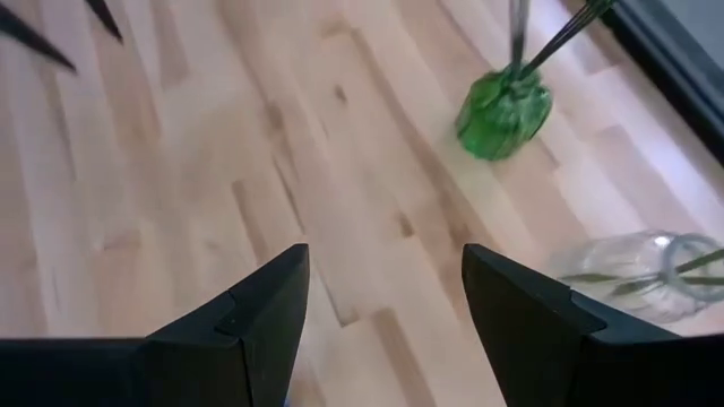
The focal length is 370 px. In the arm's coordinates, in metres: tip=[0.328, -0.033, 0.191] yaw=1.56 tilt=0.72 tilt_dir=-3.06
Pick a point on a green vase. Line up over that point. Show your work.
Green vase: pixel (506, 107)
Going straight down, the gripper lands at: (393, 308)
Offset right in the picture ≈ 0.089 m
Offset up in the picture ≈ 0.143 m
Picture right, in the arm's axes = (cos(yaw), sin(yaw)) = (cos(1.56), sin(1.56)) = (0.011, 1.000)
Picture up, in the arm's axes = (-sin(yaw), cos(yaw)) = (-1.000, 0.011)
Move = offset right · picture right + offset up · picture up = 0.089 · (0.011, 1.000) + 0.143 · (-1.000, 0.011) = (-0.142, 0.091) m
Goal = tip + move = (0.328, -0.033) + (-0.142, 0.091) = (0.186, 0.058) m
Distance to move = √((-0.142)² + 0.091²) = 0.169 m
Already lined up (within 0.02 m)? 0.169 ≥ 0.02, so no
